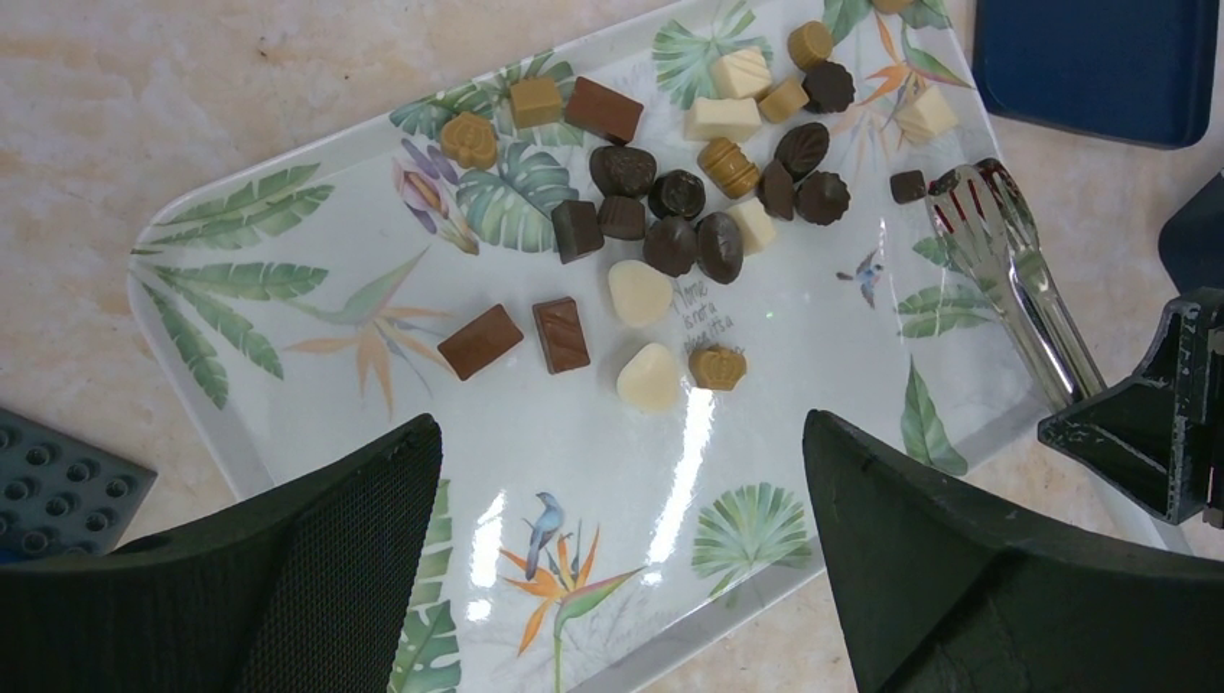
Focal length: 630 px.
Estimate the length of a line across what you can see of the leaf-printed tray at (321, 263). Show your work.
Actual span ≈ 29.8 cm
Edge pixels: (502, 70), (719, 601)
Span in the image = √((719 − 502)² + (601 − 70)²) = 574 px
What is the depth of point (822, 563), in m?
0.345
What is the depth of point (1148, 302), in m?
0.425
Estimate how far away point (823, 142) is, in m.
0.338
